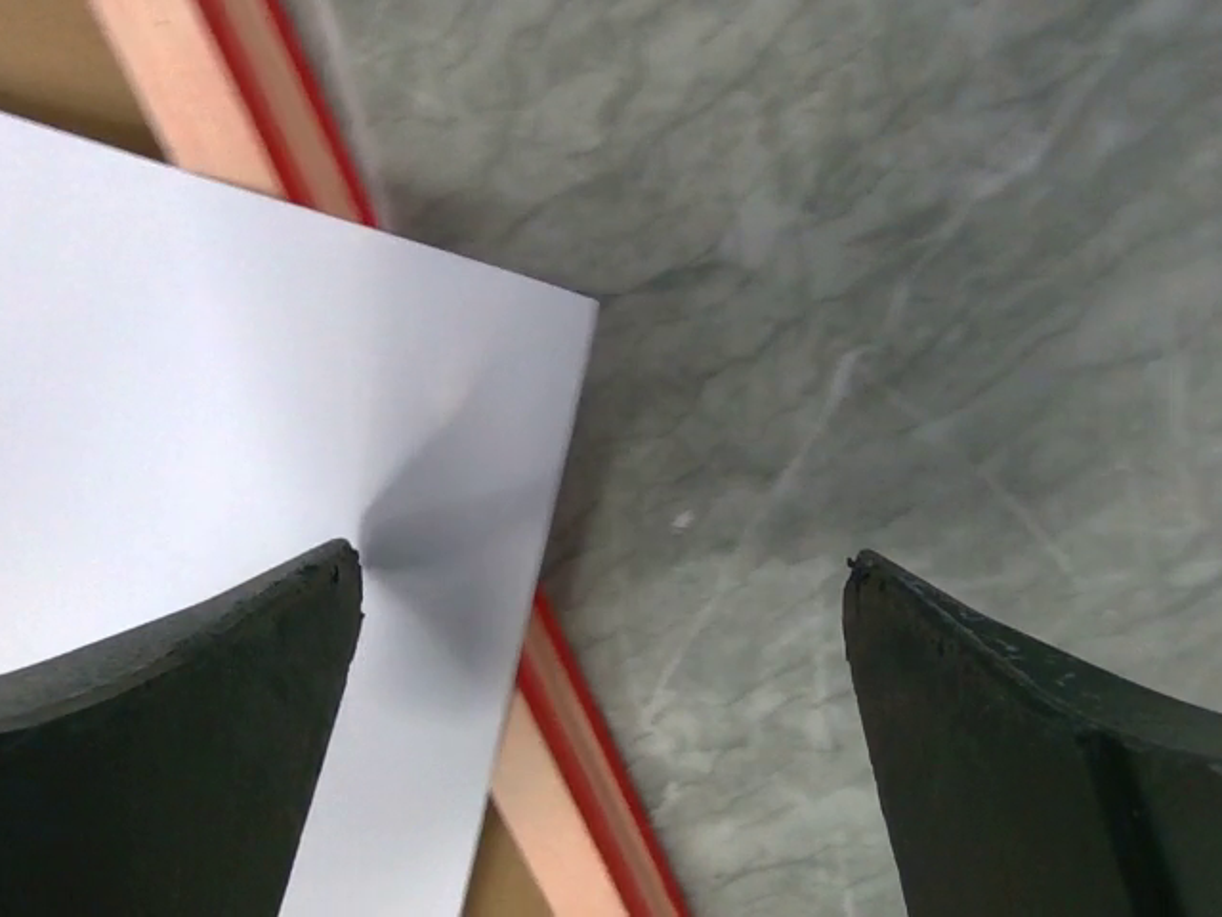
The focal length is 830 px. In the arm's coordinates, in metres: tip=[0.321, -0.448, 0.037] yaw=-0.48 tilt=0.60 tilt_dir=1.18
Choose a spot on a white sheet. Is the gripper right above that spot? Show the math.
White sheet: pixel (174, 381)
Where the gripper would land: (612, 521)
Offset right in the image ≈ -0.080 m
Offset up in the image ≈ 0.030 m
Image right, in the arm's axes = (cos(yaw), sin(yaw)) = (cos(-0.48), sin(-0.48)) = (0.887, -0.462)
Image up, in the arm's axes = (-sin(yaw), cos(yaw)) = (0.462, 0.887)
Move = offset right * image right + offset up * image up = -0.080 * (0.887, -0.462) + 0.030 * (0.462, 0.887) = (-0.057, 0.064) m
New position = tip + move = (0.321, -0.448) + (-0.057, 0.064) = (0.264, -0.384) m
Distance to move = sqrt((-0.057)^2 + 0.064^2) = 0.086 m
Lined up (within 0.02 m)? 0.086 >= 0.02, so no
